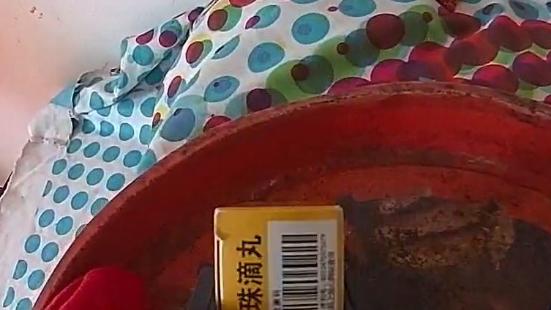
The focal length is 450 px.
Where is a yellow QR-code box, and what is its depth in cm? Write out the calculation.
Location: (277, 257)
Endpoints: (217, 307), (342, 307)
Size in the image = 342 - 217 = 125 px
Real size ≈ 2.8 cm
Depth = focal length · real size / size in the image = 450 · 2.8 / 125 = 10.1 cm
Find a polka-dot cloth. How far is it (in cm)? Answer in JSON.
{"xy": [326, 19], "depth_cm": 27.2}
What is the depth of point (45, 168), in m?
0.51
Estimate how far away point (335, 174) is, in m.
0.22
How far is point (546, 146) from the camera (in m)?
0.18
